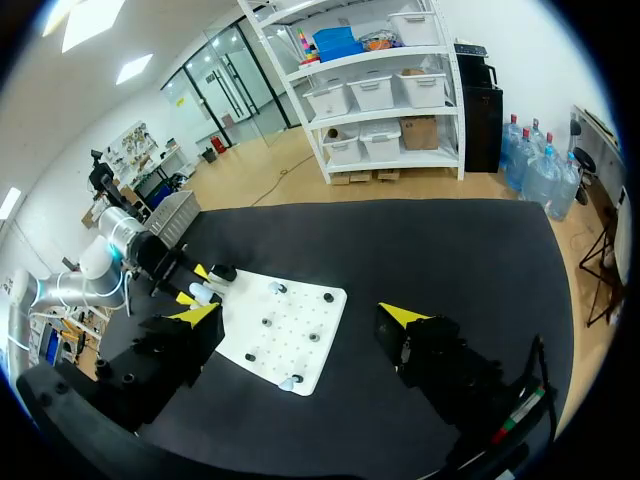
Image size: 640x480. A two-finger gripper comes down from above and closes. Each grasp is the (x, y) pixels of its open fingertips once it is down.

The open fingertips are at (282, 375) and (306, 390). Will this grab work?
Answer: Yes

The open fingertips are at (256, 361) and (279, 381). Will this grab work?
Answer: No

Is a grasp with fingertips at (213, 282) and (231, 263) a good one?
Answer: No

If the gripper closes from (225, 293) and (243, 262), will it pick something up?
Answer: Yes

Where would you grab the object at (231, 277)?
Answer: [[225, 289], [240, 265]]

